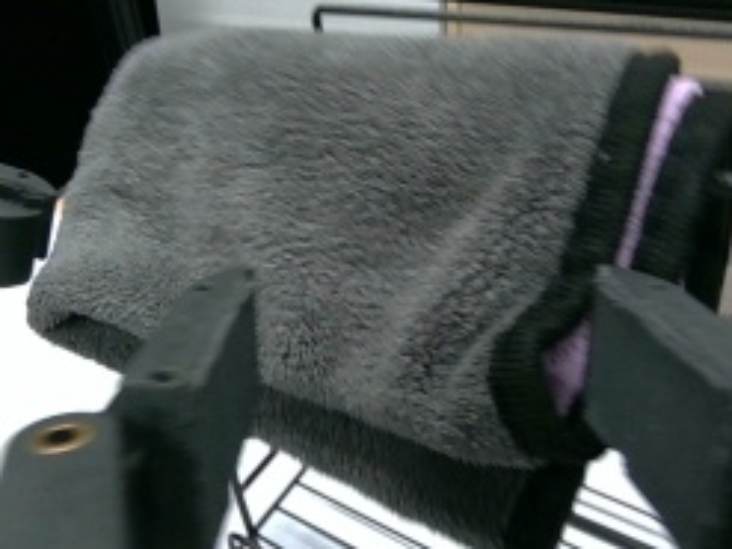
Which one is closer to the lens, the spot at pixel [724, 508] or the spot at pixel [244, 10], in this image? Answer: the spot at pixel [724, 508]
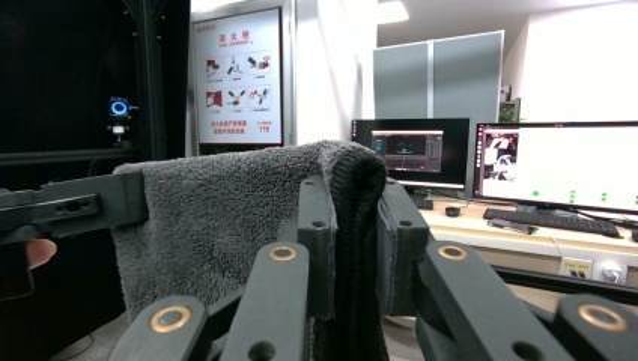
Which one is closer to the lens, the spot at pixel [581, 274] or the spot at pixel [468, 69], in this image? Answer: the spot at pixel [581, 274]
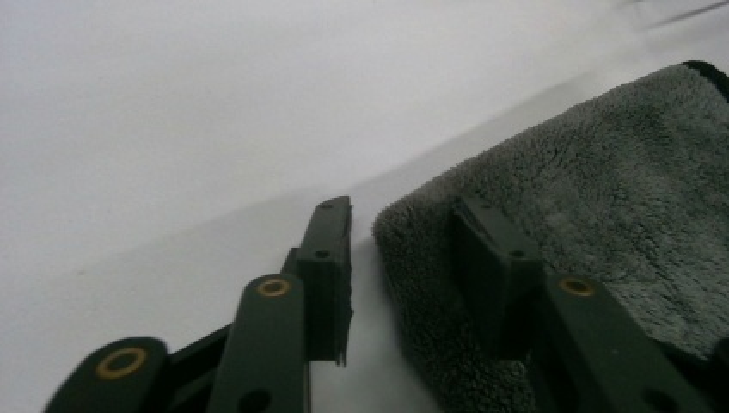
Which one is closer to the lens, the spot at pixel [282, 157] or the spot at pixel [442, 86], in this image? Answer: the spot at pixel [282, 157]
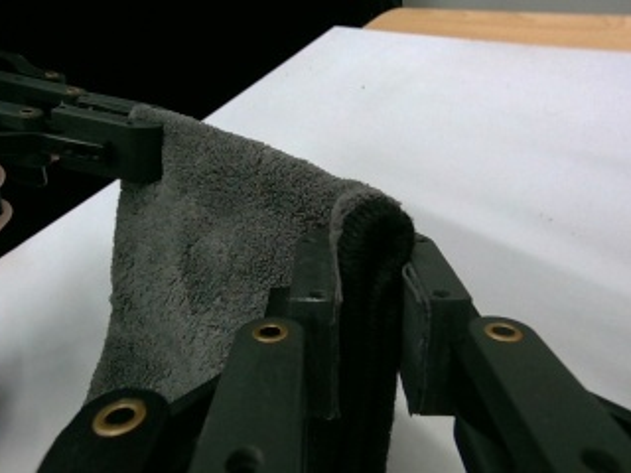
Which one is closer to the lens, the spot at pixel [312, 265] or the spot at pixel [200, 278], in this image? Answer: the spot at pixel [312, 265]
